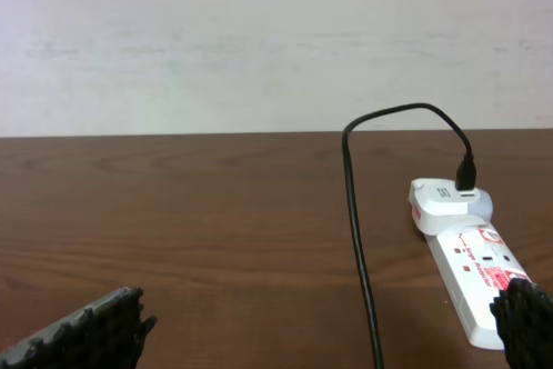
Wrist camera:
**Question:** Is it wrong to say the white adapter at 448,200 isn't to the left of the charger at 361,279?
**Answer:** no

**Question:** Seen from the reverse side of a transparent slide of this photo, which side of the white adapter at 448,200 is the charger at 361,279 on: left or right?
**Answer:** right

**Question:** If this photo were flipped upside down, would the white adapter at 448,200 appear below the charger at 361,279?
**Answer:** yes

